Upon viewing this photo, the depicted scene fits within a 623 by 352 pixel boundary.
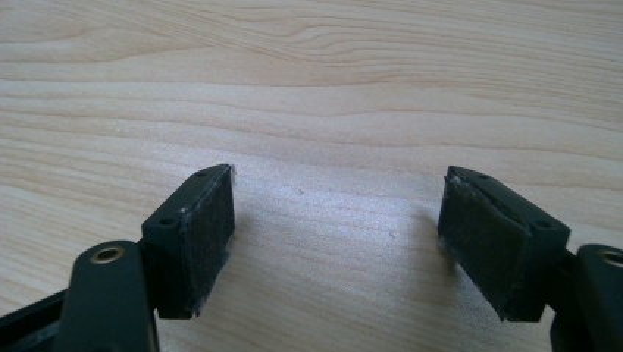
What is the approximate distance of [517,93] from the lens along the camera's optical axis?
0.131m

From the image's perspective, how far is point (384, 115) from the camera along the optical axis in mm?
126

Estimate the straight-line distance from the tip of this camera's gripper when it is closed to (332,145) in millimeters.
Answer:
19

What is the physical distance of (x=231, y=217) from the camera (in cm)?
9.2

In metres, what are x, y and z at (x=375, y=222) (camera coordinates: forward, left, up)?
(0.104, -0.021, -0.015)

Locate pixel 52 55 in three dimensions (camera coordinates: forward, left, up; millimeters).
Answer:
(143, 117, 55)

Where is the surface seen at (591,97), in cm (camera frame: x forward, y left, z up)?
(13.0, -11.5, 3.2)

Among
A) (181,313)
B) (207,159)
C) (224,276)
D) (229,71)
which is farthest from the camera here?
(229,71)

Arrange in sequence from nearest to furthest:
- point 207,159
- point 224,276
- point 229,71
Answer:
point 224,276, point 207,159, point 229,71

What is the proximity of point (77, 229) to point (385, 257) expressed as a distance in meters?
0.099

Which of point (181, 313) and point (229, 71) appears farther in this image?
point (229, 71)

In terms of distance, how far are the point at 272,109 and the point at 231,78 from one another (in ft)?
0.083

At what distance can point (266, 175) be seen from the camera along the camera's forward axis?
113 mm

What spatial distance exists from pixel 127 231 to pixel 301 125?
0.070 metres

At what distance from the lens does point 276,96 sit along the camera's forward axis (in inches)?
5.14

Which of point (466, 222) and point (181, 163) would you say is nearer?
point (466, 222)

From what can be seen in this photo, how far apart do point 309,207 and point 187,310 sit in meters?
0.051

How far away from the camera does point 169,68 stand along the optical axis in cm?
13.8

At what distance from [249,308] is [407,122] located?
0.087m

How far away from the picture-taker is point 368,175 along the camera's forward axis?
0.113 m

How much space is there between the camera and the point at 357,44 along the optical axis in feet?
0.477

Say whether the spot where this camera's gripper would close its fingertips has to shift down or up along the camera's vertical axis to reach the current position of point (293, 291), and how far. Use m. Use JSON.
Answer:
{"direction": "down", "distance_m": 0.027}

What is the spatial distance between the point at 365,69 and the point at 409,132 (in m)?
0.037

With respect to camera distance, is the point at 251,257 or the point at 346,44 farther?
the point at 346,44

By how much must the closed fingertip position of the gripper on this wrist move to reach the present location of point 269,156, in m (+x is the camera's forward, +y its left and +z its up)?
(0.004, 0.024, 0.014)

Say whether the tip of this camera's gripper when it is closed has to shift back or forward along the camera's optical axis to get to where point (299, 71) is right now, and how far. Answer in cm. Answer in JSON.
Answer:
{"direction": "forward", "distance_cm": 2.5}

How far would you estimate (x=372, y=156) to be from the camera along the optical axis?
0.116 metres
